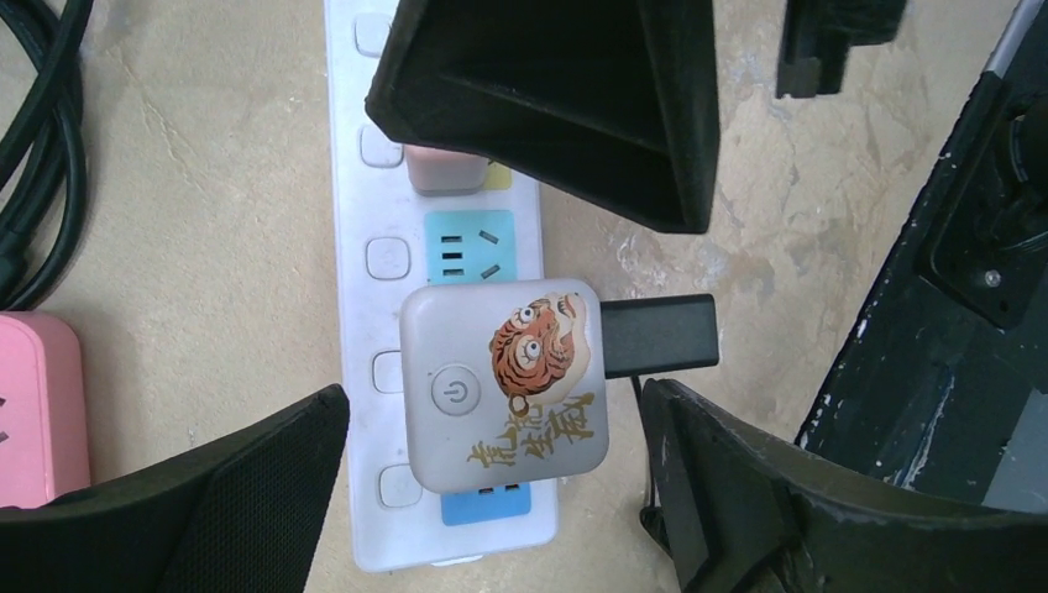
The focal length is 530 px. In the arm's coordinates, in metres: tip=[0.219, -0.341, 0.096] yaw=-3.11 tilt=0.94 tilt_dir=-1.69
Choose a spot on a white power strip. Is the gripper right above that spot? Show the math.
White power strip: at (417, 525)
Spot straight below the gripper: (503, 388)
Offset right in the image ≈ -0.023 m
Offset up in the image ≈ -0.053 m
Image right, in the arm's axes = (cos(yaw), sin(yaw)) = (cos(-3.11), sin(-3.11)) = (-1.000, -0.032)
Image up, in the arm's axes = (-sin(yaw), cos(yaw)) = (0.032, -1.000)
Move = offset right * image right + offset up * image up = -0.023 * (-1.000, -0.032) + (-0.053) * (0.032, -1.000) = (0.021, 0.054) m
New position = tip + move = (0.219, -0.341) + (0.021, 0.054) = (0.240, -0.287) m
Length of the move = sqrt(0.021^2 + 0.054^2) = 0.058 m
Lined up (within 0.02 m)? 0.058 >= 0.02, so no
